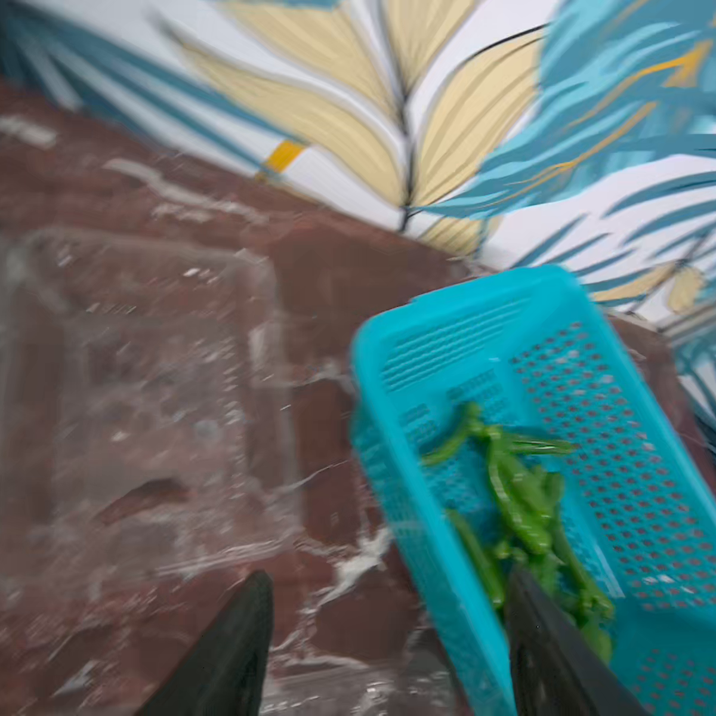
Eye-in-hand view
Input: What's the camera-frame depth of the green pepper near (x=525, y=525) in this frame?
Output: about 32.3 centimetres
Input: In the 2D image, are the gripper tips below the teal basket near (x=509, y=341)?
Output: yes
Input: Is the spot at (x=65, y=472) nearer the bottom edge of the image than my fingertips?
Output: no
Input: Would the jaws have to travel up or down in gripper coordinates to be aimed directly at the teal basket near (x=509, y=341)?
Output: down
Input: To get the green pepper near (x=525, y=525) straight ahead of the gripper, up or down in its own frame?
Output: down
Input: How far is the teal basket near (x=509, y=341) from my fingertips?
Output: about 35.2 centimetres
